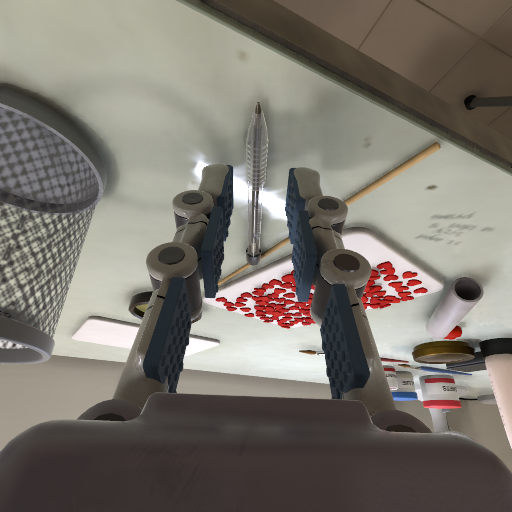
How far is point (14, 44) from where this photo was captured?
12.1cm

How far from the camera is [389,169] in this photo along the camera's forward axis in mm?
171

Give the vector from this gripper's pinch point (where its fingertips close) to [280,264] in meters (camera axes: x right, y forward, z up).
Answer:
(0.018, 0.120, -0.026)

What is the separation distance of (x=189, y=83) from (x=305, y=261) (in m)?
0.088

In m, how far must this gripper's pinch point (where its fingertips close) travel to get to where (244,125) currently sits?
0.042

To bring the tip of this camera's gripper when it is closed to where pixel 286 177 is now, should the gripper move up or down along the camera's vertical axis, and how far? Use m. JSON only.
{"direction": "up", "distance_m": 0.023}

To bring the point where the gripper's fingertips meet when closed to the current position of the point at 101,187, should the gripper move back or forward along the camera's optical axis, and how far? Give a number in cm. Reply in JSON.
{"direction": "forward", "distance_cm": 3.7}

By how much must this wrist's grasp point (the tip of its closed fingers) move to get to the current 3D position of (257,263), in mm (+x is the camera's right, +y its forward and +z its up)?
(0, 112, -25)

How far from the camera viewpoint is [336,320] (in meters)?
0.087

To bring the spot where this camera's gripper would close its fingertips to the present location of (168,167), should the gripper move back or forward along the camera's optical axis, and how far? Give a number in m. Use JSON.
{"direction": "forward", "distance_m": 0.036}

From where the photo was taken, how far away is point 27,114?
0.446 ft

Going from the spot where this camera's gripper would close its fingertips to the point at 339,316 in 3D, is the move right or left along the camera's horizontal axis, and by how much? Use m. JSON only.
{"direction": "right", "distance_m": 0.020}

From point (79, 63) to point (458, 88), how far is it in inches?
42.77

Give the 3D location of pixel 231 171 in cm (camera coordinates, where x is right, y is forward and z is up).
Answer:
(-1.1, 14.4, 3.7)

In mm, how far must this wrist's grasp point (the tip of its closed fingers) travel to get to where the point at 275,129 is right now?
41

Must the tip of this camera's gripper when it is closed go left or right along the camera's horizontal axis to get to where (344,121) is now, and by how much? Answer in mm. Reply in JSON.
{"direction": "right", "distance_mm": 38}

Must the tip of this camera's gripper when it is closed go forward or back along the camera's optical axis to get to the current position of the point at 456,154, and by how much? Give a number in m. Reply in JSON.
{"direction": "forward", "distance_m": 0.022}

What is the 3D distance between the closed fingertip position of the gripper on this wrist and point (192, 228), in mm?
38

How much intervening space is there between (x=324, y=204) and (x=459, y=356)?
471 mm

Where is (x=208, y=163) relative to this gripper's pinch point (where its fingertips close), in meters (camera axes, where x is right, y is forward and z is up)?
(-0.026, 0.033, 0.029)
